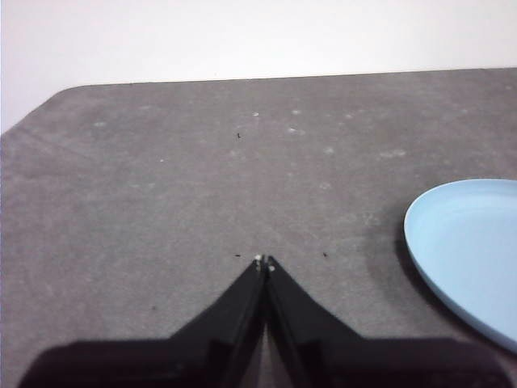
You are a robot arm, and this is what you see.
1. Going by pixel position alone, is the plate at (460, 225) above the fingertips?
yes
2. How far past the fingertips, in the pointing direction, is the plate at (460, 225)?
190 millimeters
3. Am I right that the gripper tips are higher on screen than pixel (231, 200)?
no
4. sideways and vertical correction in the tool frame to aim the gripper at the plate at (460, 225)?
right 172 millimeters / down 69 millimeters
